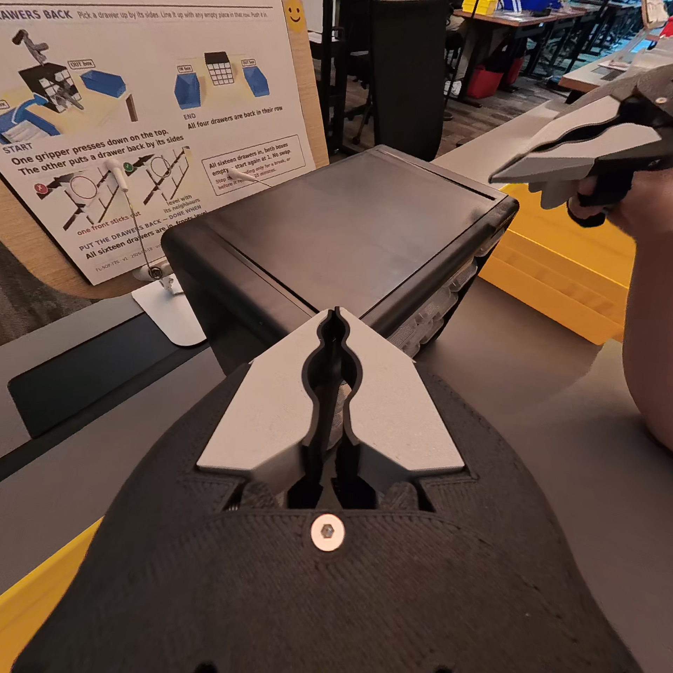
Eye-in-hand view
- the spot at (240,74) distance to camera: 27.7 cm
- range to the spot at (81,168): 22.5 cm
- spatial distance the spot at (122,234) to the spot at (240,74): 19.3 cm
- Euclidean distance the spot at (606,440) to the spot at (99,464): 58.7 cm
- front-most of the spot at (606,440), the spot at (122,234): the spot at (122,234)
